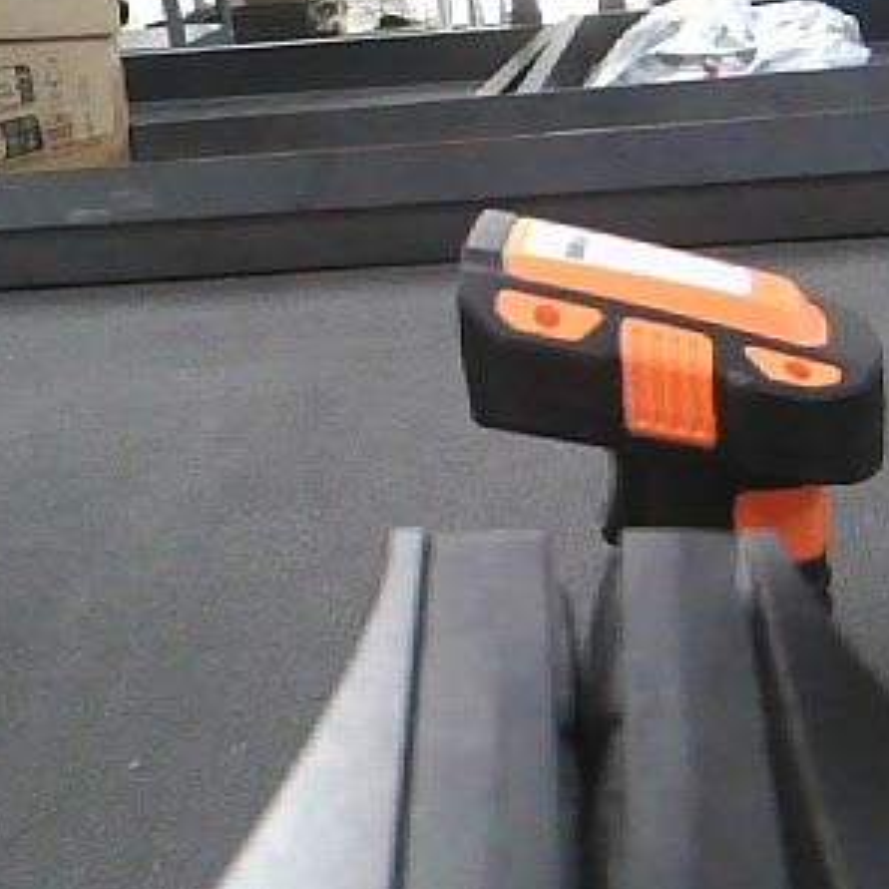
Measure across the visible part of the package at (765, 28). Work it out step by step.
Real size ≈ 26.7 cm
Edges: (617, 41), (853, 21)
Apparent size = √((853 − 617)² + (41 − 21)²) = 237 px
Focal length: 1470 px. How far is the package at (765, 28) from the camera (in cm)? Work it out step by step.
Depth = focal length × real size / apparent size = 1470 × 26.7 / 237 = 165.6 cm
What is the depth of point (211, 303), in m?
0.901
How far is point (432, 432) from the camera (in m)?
0.695
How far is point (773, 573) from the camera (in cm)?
10.7
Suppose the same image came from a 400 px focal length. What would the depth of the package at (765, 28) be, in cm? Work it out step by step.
Depth = focal length × real size / apparent size = 400 × 26.7 / 237 = 45.1 cm
